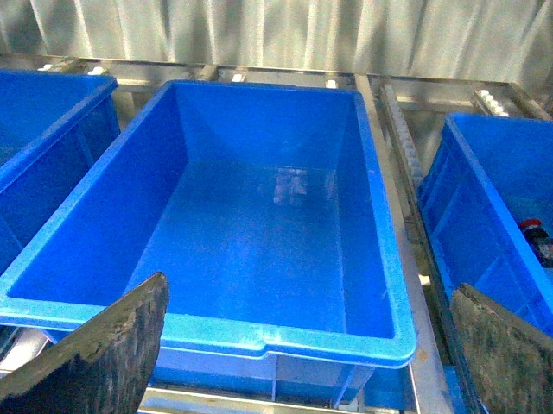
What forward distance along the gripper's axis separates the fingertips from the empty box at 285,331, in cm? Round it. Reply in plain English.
In the pointing direction, the distance still to close between the jaws and the empty box at 285,331 is 10 centimeters.
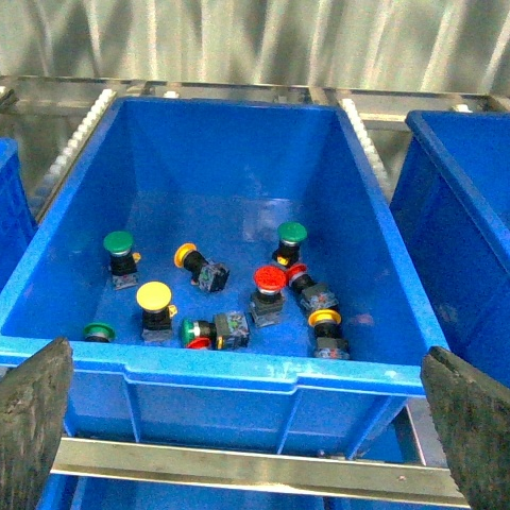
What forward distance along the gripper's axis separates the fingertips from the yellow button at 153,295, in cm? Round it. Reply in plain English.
In the pointing direction, the distance still to close between the jaws and the yellow button at 153,295 is 33 centimeters.
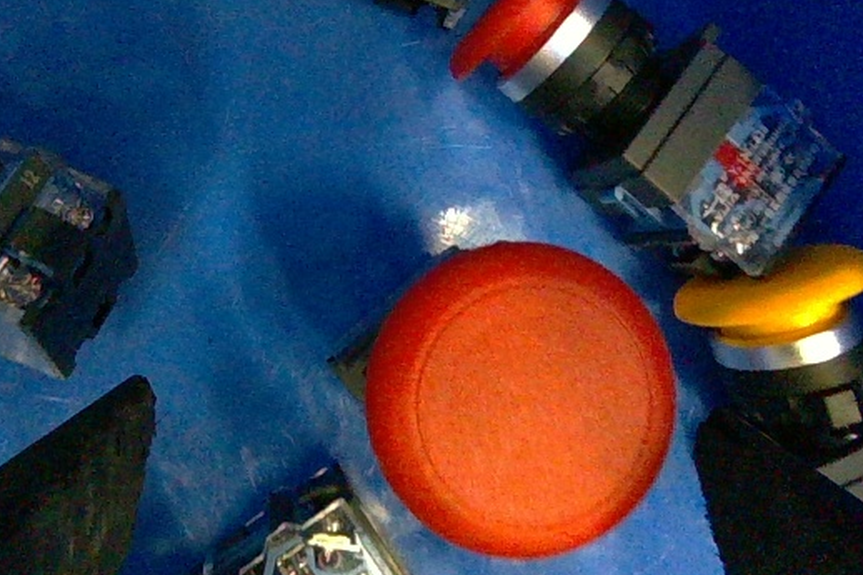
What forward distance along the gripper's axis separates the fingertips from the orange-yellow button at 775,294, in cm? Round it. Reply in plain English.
In the pointing direction, the distance still to close between the jaws and the orange-yellow button at 775,294 is 3 centimeters.
